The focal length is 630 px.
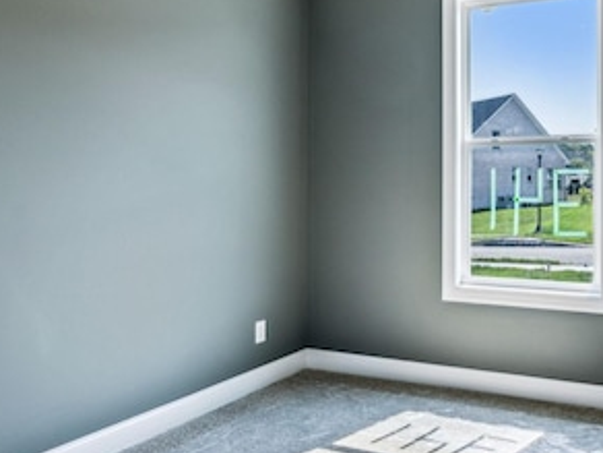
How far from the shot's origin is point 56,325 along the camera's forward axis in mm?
2789

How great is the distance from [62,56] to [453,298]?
2.30 meters

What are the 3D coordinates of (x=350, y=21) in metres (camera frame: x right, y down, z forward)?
(0.32, -1.29, 3.90)

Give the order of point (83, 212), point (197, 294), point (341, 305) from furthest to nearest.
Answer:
1. point (341, 305)
2. point (197, 294)
3. point (83, 212)

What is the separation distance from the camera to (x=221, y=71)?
3491mm

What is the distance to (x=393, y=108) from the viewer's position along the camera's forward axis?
12.3 feet

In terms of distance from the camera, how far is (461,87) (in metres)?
3.55

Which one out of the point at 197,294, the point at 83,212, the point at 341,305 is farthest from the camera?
the point at 341,305

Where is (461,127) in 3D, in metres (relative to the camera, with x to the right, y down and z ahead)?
(0.95, -0.59, 3.57)

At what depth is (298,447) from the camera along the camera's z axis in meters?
2.93

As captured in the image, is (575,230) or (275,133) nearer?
(575,230)

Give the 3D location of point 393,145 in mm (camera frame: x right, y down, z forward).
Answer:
(570, -494, 3779)

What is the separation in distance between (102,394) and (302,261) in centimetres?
152

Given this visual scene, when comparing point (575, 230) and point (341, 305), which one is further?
point (341, 305)

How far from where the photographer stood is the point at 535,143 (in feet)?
11.0

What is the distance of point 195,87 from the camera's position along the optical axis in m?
3.34

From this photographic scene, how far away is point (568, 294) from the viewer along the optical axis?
3183 millimetres

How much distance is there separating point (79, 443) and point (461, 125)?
2452mm

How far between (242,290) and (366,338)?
84 centimetres

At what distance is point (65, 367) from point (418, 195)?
1996 mm

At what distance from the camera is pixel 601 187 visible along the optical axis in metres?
3.06

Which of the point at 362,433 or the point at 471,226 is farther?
the point at 471,226

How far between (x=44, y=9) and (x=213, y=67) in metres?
0.92
